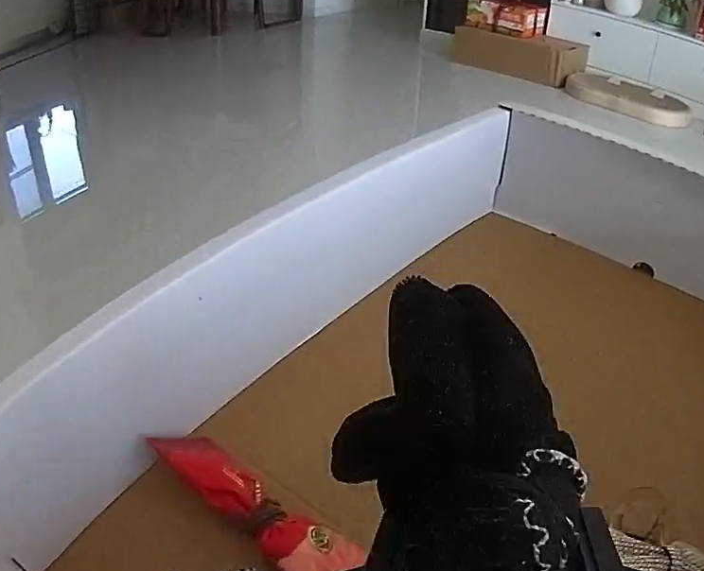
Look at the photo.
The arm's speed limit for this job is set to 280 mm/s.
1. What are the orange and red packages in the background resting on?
A brown cardboard box
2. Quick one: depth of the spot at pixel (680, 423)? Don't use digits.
thirty-one centimetres
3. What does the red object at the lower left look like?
A folded umbrella
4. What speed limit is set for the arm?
The arm's speed limit is set to 280 mm/s.
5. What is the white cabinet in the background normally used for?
Storing things
